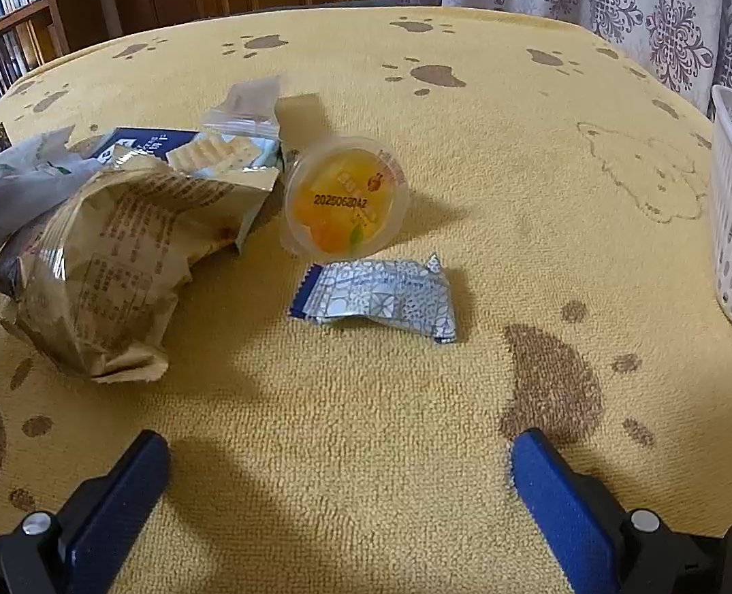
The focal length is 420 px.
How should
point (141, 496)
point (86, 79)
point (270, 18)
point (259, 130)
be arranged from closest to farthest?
point (141, 496), point (259, 130), point (86, 79), point (270, 18)

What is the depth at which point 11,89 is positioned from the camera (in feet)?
1.15

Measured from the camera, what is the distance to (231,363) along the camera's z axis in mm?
126

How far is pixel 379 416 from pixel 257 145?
5.01 inches

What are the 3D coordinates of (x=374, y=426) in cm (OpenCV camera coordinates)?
(0.3, 3.7, 11.5)

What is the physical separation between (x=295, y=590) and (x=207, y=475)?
0.04 m

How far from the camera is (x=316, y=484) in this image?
0.342ft

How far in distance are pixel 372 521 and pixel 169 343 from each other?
0.09 m

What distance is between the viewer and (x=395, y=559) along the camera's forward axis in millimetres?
92

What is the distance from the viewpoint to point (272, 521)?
97mm

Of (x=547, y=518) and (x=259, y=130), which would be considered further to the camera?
(x=259, y=130)

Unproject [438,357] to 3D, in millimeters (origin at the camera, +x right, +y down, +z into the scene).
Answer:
(23, 19, 129)

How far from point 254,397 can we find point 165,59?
35.1 cm

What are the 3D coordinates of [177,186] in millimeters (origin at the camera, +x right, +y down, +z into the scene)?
(-58, -35, 118)

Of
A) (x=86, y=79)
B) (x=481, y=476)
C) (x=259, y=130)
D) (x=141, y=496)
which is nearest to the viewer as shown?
(x=141, y=496)

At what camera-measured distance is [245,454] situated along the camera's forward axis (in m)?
0.11

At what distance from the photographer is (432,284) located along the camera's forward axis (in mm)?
131

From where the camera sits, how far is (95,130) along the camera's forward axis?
23.1 cm

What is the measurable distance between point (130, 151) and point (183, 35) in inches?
11.41

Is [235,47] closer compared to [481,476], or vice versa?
[481,476]

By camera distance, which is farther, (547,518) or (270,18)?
(270,18)

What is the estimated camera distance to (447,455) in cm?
11.0

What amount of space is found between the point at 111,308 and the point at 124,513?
0.06 meters
